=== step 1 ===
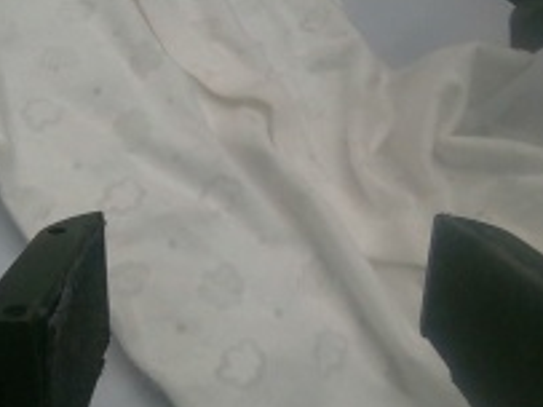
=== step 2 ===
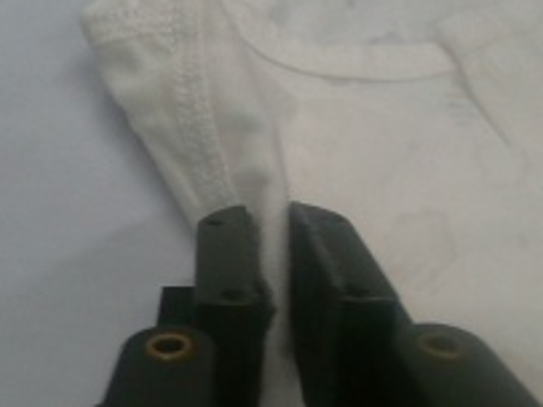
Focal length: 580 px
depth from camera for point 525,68 15cm
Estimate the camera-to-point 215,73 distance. 11cm
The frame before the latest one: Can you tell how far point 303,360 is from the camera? 18cm
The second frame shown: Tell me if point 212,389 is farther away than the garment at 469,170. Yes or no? No
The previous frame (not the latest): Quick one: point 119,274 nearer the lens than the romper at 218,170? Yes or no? Yes
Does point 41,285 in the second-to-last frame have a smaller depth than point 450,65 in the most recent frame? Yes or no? Yes
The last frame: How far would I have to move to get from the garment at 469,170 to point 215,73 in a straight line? 6cm
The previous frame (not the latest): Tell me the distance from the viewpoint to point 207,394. 16cm
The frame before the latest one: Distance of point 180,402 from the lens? 15cm
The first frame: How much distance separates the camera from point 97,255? 9cm
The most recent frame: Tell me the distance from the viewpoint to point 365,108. 14cm
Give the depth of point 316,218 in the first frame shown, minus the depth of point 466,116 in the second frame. 8cm
